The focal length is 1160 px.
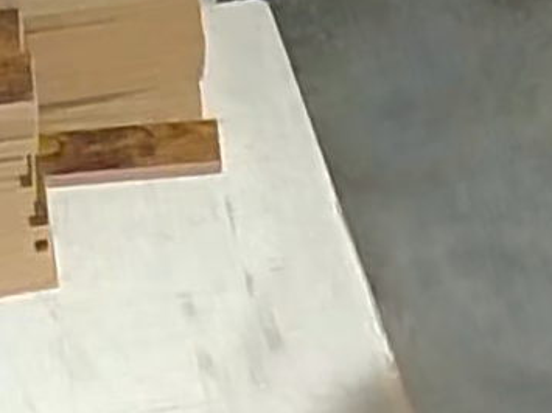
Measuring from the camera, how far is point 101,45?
3.222ft

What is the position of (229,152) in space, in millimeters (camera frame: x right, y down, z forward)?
(-43, -49, 1050)

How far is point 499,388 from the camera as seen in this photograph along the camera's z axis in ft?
6.252

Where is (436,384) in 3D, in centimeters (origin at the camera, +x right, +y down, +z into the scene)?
(25.4, 28.5, 190.6)

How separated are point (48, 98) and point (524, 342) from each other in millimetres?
1212

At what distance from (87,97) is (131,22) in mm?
87

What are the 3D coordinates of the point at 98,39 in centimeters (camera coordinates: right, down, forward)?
(-15.1, -14.3, 97.5)

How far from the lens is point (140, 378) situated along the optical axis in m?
0.876

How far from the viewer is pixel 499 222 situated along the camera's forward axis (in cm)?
219.6

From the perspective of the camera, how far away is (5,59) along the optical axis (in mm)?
810

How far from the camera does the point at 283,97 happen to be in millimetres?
1141

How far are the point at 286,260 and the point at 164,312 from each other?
11.6cm

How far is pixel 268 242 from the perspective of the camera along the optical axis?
38.76 inches

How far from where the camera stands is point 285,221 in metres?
1.012

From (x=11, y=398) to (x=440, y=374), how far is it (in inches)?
45.98

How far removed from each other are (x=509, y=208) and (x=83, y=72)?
1374 mm

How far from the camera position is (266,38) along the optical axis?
3.853 feet
